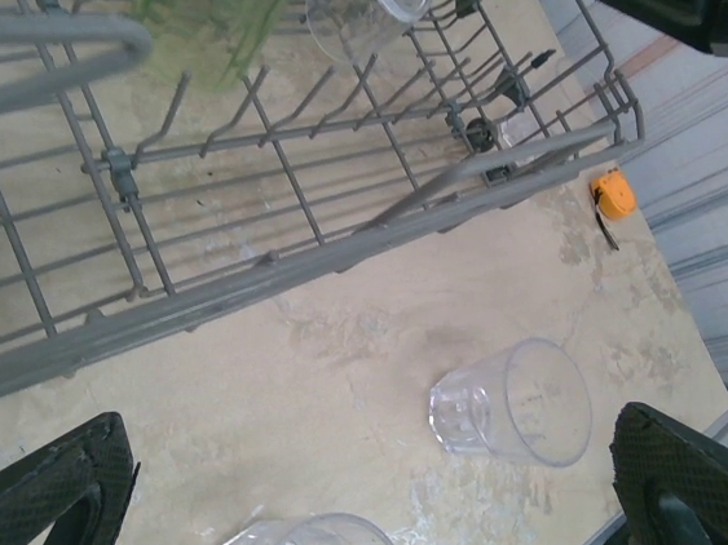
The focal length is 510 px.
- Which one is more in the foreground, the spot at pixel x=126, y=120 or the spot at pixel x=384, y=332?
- The spot at pixel x=126, y=120
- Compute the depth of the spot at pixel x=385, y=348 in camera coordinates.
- ~38.9 cm
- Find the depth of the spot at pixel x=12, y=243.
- ~26.8 cm
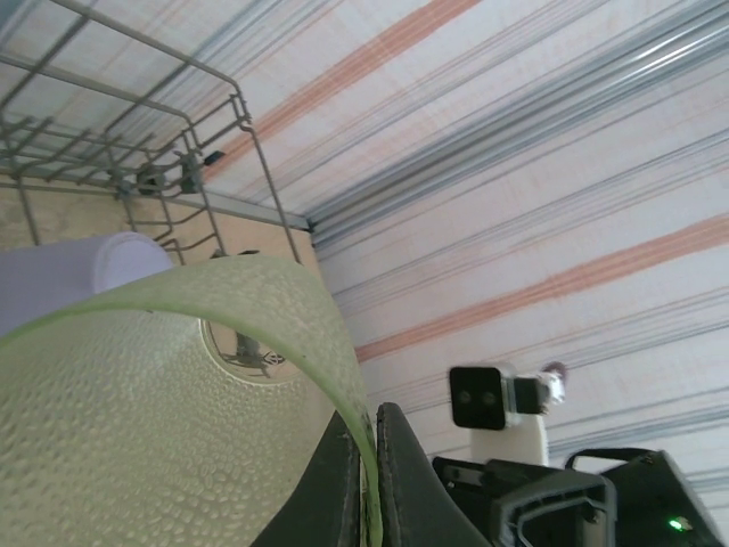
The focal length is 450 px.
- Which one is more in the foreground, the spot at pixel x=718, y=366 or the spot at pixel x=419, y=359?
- The spot at pixel x=718, y=366
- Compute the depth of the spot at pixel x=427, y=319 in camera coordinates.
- ~75.2 cm
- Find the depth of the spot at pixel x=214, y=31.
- ~37.4 cm
